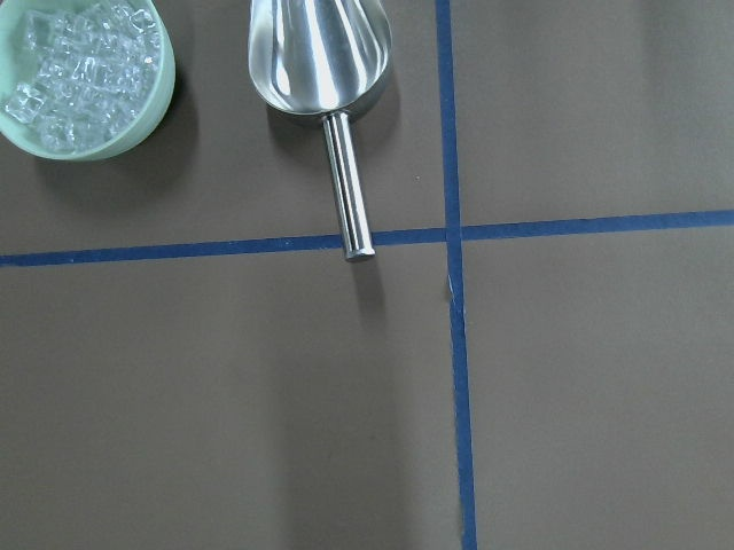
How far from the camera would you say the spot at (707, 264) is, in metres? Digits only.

0.345

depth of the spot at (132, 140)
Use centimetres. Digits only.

35.8

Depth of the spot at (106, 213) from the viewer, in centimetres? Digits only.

40.4

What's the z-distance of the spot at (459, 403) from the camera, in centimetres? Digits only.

36.1

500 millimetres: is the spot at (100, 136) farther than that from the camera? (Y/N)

N

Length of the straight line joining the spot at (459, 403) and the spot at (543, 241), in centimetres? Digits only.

12.5

